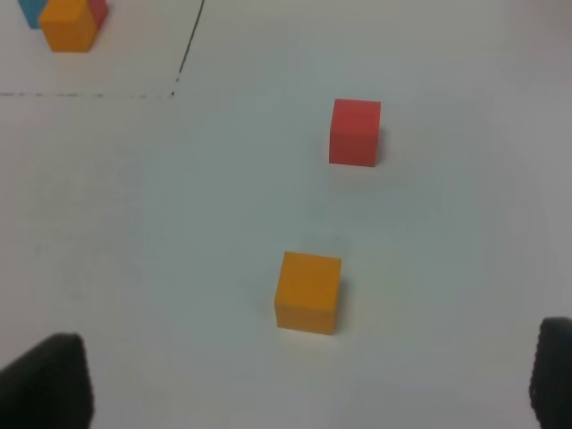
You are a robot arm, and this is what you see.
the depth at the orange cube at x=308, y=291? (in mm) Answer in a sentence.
The distance from the camera to the orange cube at x=308, y=291 is 356 mm.

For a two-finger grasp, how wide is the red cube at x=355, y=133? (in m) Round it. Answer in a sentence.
The real width of the red cube at x=355, y=133 is roughly 0.04 m.

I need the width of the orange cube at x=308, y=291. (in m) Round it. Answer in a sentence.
A grasp on the orange cube at x=308, y=291 requires a jaw opening of about 0.04 m.

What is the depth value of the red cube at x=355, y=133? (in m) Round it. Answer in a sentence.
The red cube at x=355, y=133 has a depth from the camera of 0.45 m.

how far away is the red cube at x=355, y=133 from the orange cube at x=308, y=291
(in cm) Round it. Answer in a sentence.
The orange cube at x=308, y=291 and the red cube at x=355, y=133 are 15 cm apart.

